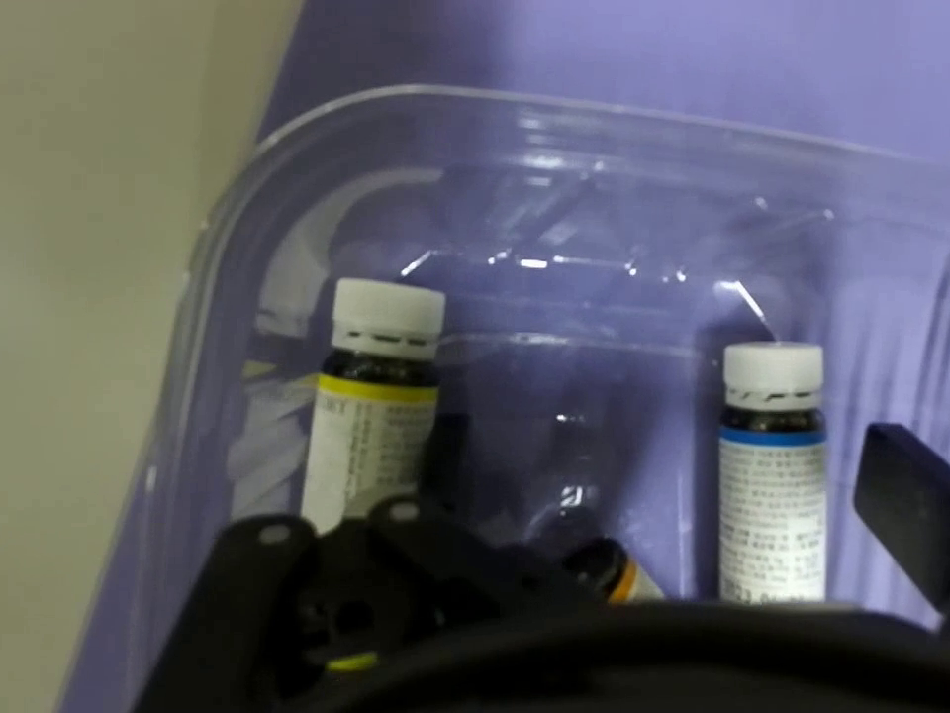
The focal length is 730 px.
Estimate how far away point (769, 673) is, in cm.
8.4
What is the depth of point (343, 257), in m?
0.16
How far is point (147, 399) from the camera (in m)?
0.15
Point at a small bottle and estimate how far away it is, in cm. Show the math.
Position in the image: (774, 369)
Edge pixels: (720, 472), (824, 472)
Size in the image = 824 − 720 = 104 px
Actual size ≈ 2.3 cm
Distance = focal length × actual size ÷ size in the image = 730 × 2.3 ÷ 104 = 16.1 cm
